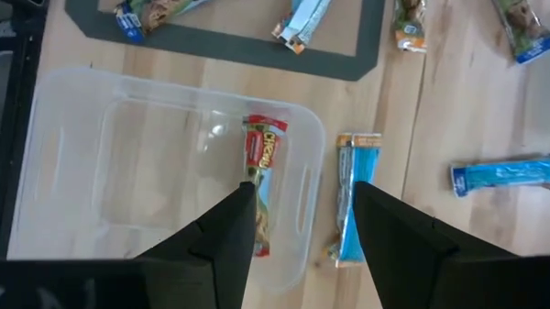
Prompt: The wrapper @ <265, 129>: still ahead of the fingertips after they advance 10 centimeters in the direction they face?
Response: Yes.

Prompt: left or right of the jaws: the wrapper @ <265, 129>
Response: Left.

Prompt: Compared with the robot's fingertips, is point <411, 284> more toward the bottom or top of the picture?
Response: Bottom.

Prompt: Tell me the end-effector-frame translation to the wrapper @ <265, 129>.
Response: 2.7 centimeters left, 2.3 centimeters down, 15.8 centimeters forward.

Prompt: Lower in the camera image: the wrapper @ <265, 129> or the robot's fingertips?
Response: The robot's fingertips.

